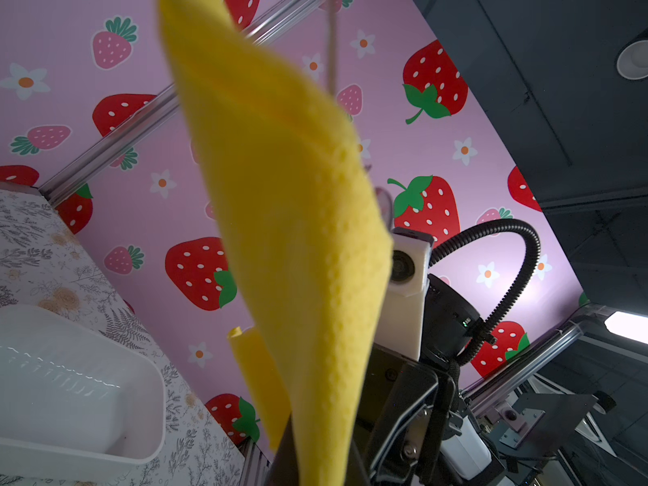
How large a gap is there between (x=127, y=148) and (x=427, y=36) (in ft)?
2.45

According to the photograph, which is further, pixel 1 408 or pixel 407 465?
pixel 1 408

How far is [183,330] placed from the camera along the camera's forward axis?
654mm

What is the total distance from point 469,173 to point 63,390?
85.5cm

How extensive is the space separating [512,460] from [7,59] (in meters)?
1.08

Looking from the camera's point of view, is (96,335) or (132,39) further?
(132,39)

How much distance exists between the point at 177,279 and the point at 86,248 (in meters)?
0.22

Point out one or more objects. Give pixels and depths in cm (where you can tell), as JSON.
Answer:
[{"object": "white oblong dish", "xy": [57, 452], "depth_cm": 26.6}, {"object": "napkin", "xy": [297, 210]}]

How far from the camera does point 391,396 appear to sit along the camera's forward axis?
0.14 m

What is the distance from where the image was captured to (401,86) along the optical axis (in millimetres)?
665

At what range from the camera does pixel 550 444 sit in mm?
534

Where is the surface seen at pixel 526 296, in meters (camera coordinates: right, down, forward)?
(0.517, 0.129, 0.704)

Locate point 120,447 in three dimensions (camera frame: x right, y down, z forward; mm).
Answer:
(-301, 283, 382)

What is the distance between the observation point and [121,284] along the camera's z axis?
64.0 centimetres

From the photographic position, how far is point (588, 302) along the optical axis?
28.23 inches

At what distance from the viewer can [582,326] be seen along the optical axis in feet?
2.30

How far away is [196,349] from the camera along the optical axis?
0.66m

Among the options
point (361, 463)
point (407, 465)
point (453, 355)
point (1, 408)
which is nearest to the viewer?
point (361, 463)
